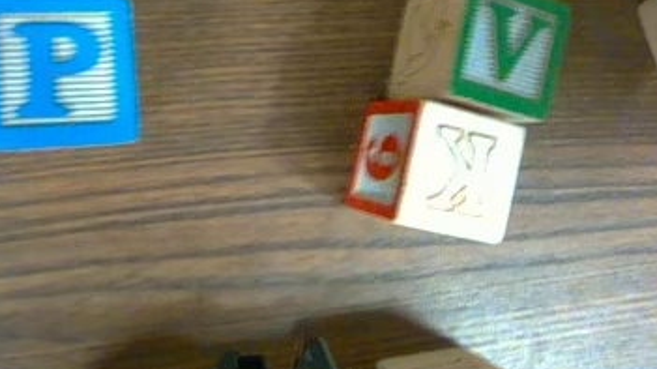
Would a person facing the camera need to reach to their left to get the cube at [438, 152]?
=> yes
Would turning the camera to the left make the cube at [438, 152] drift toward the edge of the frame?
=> yes
